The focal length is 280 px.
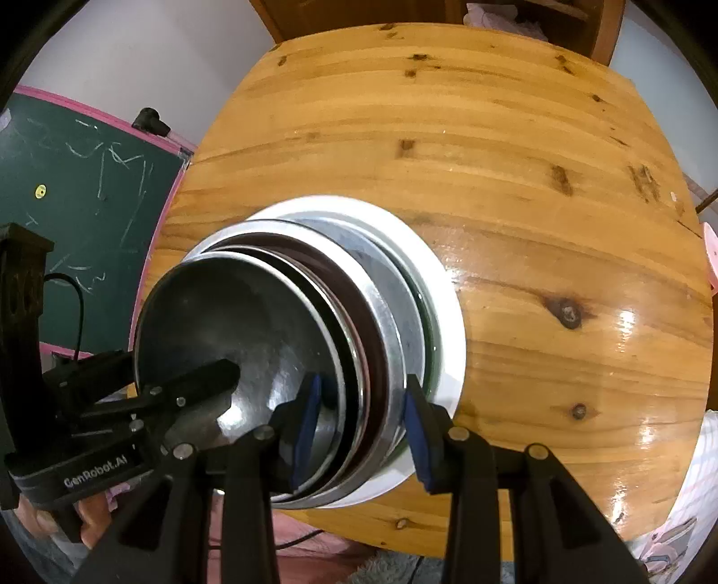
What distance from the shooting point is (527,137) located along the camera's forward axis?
17.9cm

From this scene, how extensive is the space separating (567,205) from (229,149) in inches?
14.10

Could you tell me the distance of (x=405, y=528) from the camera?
0.501 ft

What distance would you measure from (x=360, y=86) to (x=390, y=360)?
0.297 metres

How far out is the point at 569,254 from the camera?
0.517 ft

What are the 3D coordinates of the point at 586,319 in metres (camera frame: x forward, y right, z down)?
(0.147, 0.162, 0.008)

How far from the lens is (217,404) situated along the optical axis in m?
0.131

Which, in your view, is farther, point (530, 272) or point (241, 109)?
point (241, 109)

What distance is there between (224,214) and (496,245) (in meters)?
0.248

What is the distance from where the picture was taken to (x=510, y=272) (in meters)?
0.168

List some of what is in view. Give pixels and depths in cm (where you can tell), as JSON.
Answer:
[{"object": "table", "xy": [449, 135], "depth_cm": 19.7}, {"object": "pink stool", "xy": [711, 252]}, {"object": "white dish", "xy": [449, 306], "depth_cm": 15.5}]

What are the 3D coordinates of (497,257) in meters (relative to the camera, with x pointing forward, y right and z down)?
(0.172, 0.095, -0.035)

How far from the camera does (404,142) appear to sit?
0.676ft

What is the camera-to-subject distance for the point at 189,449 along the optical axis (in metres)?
0.063

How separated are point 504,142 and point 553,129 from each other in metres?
0.070

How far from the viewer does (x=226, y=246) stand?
123 mm

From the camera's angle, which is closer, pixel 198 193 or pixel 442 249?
pixel 442 249

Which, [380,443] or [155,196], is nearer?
[380,443]
